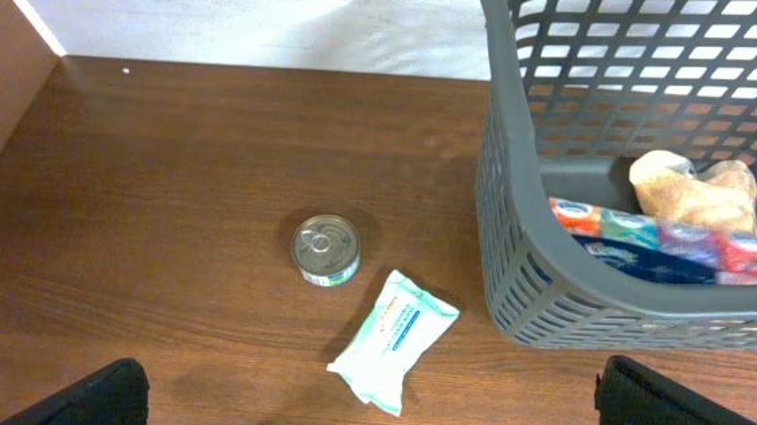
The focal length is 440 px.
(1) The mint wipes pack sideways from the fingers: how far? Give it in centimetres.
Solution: 2.2 cm to the right.
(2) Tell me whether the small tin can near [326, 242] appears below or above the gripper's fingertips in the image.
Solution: Above.
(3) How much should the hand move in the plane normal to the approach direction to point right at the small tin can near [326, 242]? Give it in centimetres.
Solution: 6.9 cm to the left, 15.6 cm down.
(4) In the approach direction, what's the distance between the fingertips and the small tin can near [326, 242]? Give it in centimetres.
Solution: Approx. 35.7 cm.
